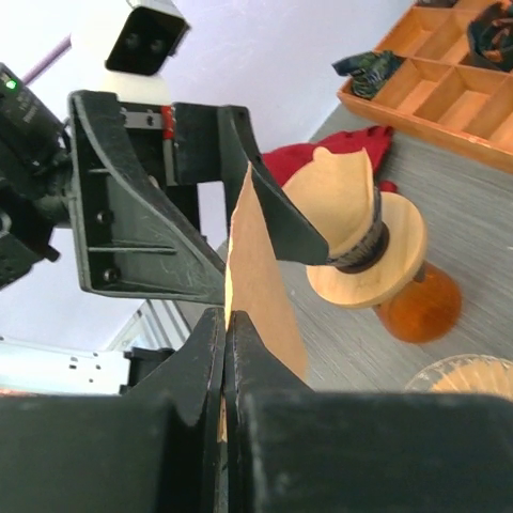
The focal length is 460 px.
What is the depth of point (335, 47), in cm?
81.4
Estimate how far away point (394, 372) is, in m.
0.502
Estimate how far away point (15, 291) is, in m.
0.799
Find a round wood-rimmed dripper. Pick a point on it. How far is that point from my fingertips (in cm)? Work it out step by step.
Where the fingertips would meet: at (224, 318), depth ≈ 14.9 cm
Round wood-rimmed dripper: at (376, 273), depth ≈ 40.6 cm
Ahead = object depth - fingertip depth = 40.6 - 14.9 = 25.7 cm
Right of the fingertips ≈ 12.8 cm
Down from the fingertips ≈ -0.9 cm
Total distance = √(ahead² + right² + down²) = √(25.7² + 12.8² + (-0.9)²) = 28.7 cm
